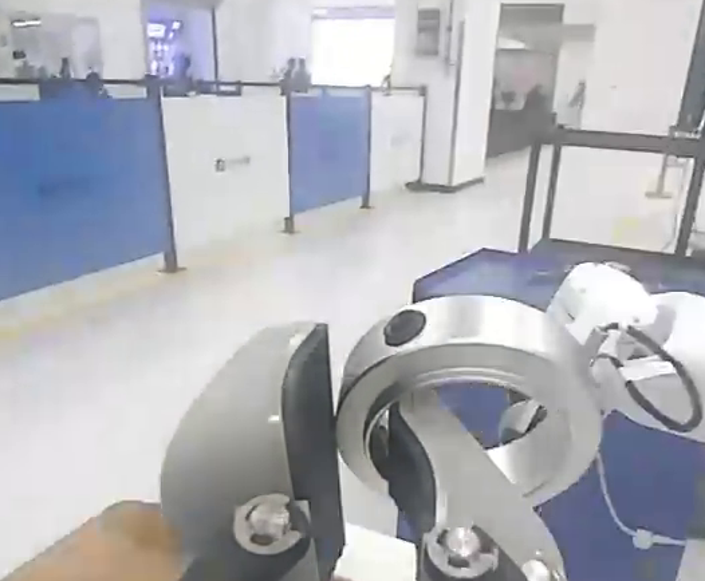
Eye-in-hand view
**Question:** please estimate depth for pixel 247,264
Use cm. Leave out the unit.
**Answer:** 464.8

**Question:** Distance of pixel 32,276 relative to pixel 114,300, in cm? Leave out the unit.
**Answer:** 52.9

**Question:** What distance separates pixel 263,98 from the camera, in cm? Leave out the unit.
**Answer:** 484.3

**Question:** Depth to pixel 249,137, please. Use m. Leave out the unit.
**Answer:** 4.770

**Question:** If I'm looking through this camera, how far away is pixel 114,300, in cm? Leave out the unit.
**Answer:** 393.2

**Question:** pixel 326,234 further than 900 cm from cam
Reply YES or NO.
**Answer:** NO

